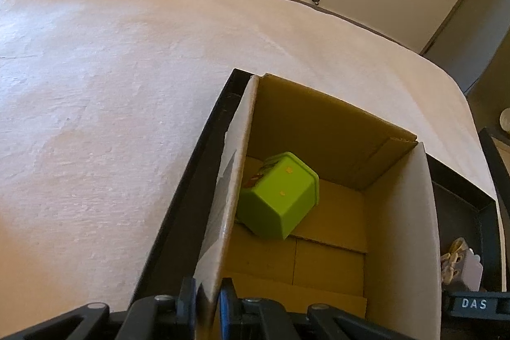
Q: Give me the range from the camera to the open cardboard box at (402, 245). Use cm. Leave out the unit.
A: 19.8
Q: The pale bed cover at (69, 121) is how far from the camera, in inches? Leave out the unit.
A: 10.5
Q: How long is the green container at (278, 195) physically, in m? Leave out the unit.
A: 0.064
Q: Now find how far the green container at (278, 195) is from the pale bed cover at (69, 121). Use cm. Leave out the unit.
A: 21.0
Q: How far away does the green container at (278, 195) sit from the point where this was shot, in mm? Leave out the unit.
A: 204
